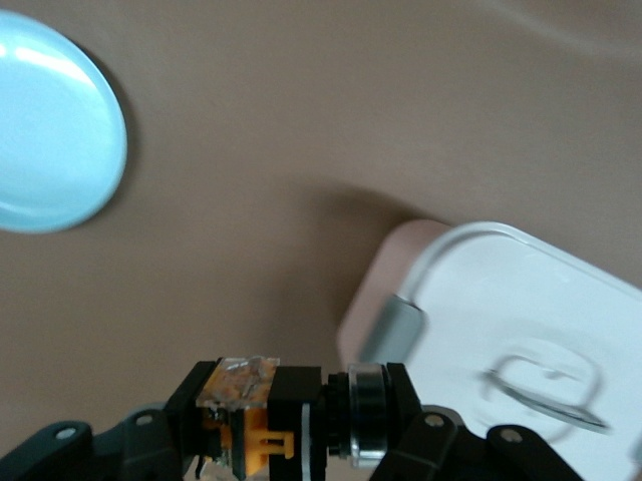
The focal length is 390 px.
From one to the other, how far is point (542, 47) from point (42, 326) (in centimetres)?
61.4

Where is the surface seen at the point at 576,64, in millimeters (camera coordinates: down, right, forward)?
(-200, 280, 427)

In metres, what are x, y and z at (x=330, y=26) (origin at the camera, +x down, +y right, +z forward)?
(-0.214, 0.006, 0.379)

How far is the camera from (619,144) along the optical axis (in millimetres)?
463

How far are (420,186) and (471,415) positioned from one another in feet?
0.779

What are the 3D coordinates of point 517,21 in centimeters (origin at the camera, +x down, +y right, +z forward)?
(-23.5, 20.3, 40.5)

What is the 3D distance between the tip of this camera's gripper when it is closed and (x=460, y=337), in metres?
0.196

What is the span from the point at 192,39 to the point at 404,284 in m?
0.297

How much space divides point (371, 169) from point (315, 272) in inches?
5.12

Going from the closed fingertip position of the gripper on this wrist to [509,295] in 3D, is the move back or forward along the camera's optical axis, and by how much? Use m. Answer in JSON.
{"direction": "forward", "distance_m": 0.149}

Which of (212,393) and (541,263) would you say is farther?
(541,263)

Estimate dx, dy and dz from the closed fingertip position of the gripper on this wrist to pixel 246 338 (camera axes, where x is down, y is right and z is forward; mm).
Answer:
(46, -80, 287)

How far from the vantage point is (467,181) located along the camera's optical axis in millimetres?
444

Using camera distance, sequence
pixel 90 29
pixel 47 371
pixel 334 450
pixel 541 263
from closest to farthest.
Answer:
pixel 334 450 → pixel 541 263 → pixel 90 29 → pixel 47 371

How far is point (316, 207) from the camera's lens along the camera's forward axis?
0.424 meters

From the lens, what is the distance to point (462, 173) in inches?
17.34

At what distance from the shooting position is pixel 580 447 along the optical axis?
14.76 inches

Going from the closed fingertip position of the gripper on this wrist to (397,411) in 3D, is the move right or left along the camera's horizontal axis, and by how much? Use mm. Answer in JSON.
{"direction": "right", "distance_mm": 34}

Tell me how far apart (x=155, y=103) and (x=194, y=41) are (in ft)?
0.225

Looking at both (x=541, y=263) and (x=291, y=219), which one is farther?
(x=291, y=219)

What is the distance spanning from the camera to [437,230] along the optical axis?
37.3cm

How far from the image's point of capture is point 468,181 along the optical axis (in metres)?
0.444

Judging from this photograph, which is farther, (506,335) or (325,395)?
(506,335)

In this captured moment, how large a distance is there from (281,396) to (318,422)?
0.014 meters

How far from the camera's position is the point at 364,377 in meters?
0.135

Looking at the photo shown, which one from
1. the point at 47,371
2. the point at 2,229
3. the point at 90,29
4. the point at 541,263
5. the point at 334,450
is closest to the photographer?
the point at 334,450

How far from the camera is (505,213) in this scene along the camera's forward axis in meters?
0.462
